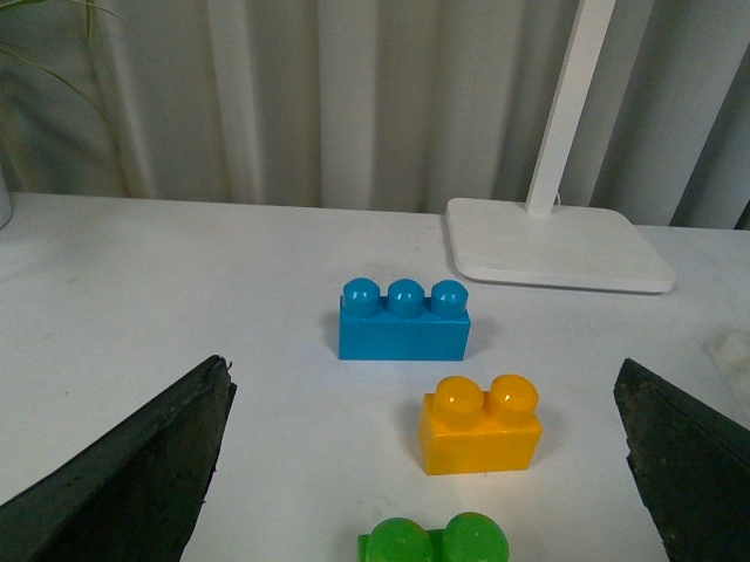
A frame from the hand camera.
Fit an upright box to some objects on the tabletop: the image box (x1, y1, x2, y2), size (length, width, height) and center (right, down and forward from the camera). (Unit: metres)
1. orange toy block: [418, 375, 543, 475], [0.065, 0.025, 0.059], [0.059, 0.086, 0.269] m

